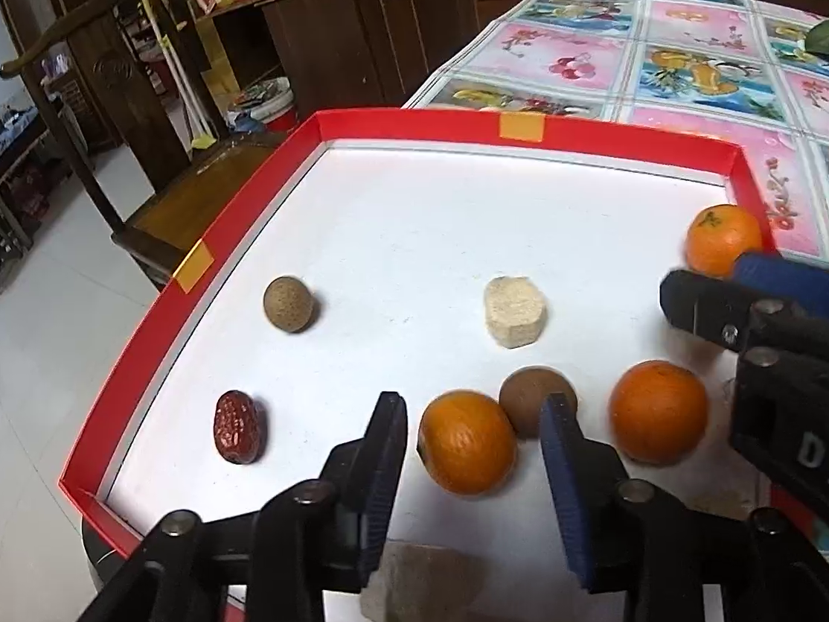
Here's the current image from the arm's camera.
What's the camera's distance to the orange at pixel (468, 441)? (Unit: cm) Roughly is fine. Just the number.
12
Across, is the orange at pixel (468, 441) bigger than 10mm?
Yes.
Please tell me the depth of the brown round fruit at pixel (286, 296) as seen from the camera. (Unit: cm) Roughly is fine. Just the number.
18
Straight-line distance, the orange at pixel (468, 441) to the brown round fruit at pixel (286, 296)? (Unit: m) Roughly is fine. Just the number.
0.10
